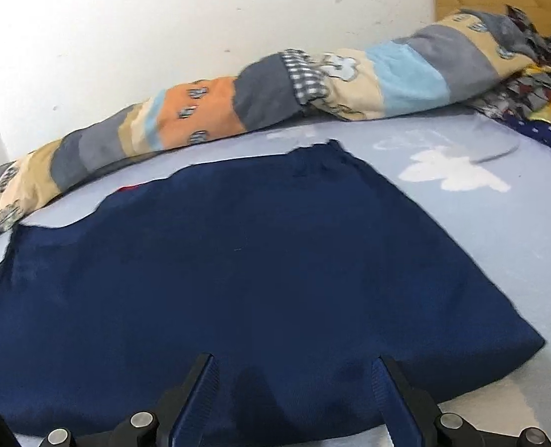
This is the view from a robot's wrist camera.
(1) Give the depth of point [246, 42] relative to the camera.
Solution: 95.3 cm
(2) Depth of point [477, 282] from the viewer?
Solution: 14.8 cm
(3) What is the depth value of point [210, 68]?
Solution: 98.8 cm
